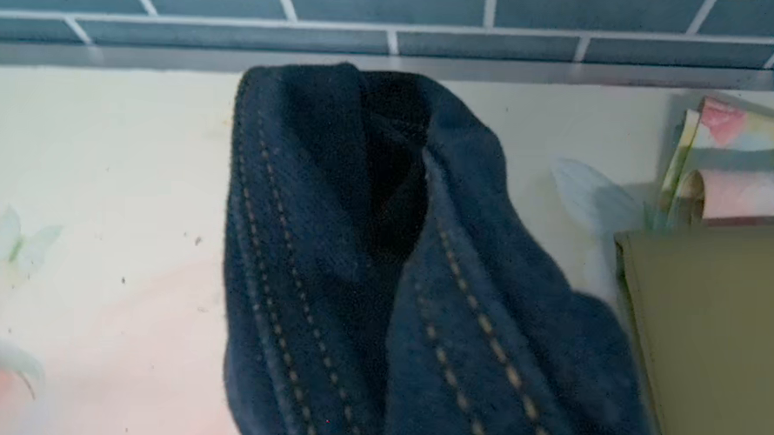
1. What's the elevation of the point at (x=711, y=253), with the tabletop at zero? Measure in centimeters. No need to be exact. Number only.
5
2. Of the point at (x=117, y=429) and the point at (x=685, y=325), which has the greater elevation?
point at (x=685, y=325)
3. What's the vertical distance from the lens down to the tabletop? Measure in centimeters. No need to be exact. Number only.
32
